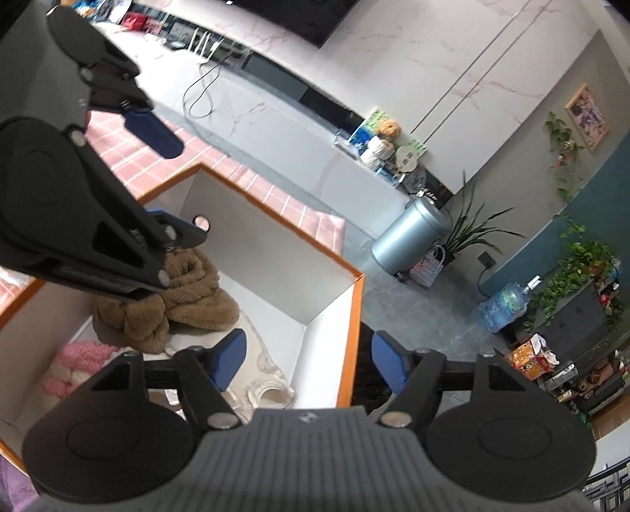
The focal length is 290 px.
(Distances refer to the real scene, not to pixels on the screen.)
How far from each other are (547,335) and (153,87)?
3372mm

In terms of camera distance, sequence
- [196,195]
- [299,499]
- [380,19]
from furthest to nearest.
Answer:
1. [380,19]
2. [196,195]
3. [299,499]

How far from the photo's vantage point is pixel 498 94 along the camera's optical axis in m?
1.256

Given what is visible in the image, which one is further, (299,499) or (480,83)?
(480,83)

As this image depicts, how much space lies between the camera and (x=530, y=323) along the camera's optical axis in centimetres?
191.0

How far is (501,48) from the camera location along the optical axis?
107.8 centimetres

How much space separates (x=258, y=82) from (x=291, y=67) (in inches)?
8.23

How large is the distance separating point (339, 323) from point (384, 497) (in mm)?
251

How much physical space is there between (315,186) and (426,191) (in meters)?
0.691

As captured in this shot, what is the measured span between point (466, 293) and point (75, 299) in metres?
2.384

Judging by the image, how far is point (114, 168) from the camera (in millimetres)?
349

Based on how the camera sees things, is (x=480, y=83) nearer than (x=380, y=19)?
No

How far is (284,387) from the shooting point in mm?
258

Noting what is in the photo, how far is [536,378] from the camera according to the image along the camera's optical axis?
1.949 metres

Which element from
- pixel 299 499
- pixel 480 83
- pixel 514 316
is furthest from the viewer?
pixel 514 316

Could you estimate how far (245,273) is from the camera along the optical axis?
34.4cm

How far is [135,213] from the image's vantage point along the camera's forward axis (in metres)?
0.111

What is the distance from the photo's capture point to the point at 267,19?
1.154 metres

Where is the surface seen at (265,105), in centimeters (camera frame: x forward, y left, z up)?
(132.8, 22.2, 80.9)

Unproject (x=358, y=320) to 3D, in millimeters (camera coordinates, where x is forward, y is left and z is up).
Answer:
(263, -44, -49)

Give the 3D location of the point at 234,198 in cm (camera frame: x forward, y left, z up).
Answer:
(29.1, 7.7, 6.9)

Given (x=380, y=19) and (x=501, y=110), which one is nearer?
(x=380, y=19)

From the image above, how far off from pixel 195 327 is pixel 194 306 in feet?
0.080
